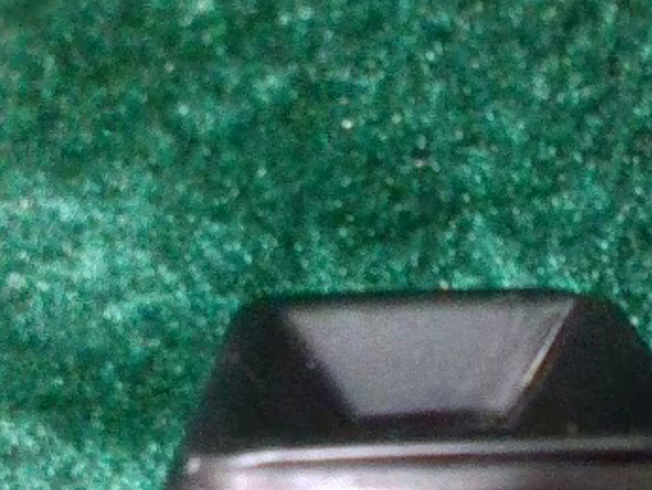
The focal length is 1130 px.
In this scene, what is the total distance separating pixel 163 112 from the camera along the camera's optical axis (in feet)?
0.368

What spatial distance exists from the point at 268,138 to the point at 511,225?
0.025 meters

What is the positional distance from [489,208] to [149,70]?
35mm

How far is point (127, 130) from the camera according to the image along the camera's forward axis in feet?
0.370

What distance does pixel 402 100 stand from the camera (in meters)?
0.109

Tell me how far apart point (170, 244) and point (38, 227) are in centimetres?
1.3

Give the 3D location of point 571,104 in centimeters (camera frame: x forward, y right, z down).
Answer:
(10.7, 2.3, -1.3)

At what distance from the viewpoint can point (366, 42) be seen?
0.356 feet

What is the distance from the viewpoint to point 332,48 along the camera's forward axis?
109 millimetres

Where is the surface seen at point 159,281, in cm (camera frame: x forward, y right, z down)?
(11.6, -1.7, 0.4)

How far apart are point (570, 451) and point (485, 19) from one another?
0.048m

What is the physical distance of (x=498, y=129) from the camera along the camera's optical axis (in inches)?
4.29

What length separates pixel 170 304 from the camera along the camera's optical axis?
0.382 ft

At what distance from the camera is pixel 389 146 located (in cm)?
11.1

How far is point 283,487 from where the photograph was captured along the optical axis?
0.074 m

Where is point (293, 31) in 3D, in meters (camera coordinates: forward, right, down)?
(0.109, -0.003, -0.020)

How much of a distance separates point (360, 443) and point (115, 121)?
0.050 meters
